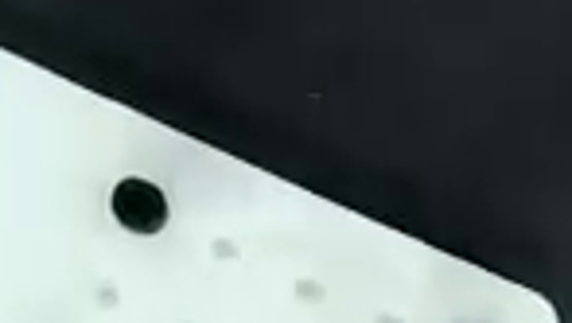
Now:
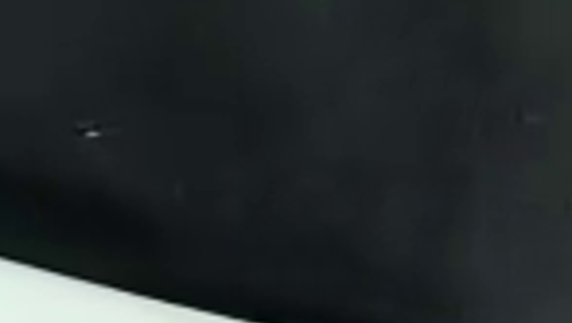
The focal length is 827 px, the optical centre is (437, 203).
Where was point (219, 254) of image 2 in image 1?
[391, 189]
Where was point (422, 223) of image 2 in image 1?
[530, 195]
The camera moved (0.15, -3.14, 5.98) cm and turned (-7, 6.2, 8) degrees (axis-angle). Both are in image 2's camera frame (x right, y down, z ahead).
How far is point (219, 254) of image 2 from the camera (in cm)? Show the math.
Match in image 1: (391, 189)
Lens distortion: small
Without the rotation = (391, 189) rotated by (7, -6.2, -8) degrees = (291, 100)
Disparity in y = 100 − 254 = -154 px
Pixels from centre = 100 − 203 = -103 px
Depth = (focal length × move down − pixels from centre × move ahead) / disparity = (827 × (-3.14) − (-103) × 5.98) / (-154) = (-2596.78 − (-615.94)) / (-154) = -1980.84 / (-154) = 12.9 cm
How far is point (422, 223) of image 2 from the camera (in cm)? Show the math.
Match in image 1: (530, 195)
Lens distortion: small
Without the rotation = (530, 195) rotated by (7, -6.2, -8) degrees = (432, 87)
Disparity in y = 87 − 223 = -136 px
Pixels from centre = 87 − 203 = -116 px
Depth = (focal length × move down − pixels from centre × move ahead) / disparity = (827 × (-3.14) − (-116) × 5.98) / (-136) = (-2596.78 − (-693.68)) / (-136) = -1903.1 / (-136) = 14.0 cm
